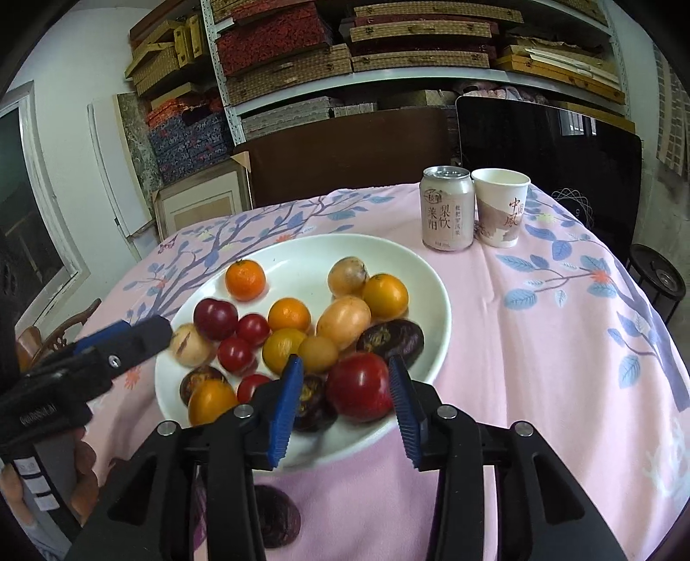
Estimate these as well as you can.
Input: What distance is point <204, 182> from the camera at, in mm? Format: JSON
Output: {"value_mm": 1042}
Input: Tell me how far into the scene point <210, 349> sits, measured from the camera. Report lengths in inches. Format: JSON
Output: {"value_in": 8.2}
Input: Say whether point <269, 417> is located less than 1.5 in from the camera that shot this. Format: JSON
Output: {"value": false}
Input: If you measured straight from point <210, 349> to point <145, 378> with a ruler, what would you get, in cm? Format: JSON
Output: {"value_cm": 10.9}
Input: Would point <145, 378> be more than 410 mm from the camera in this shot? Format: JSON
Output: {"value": false}
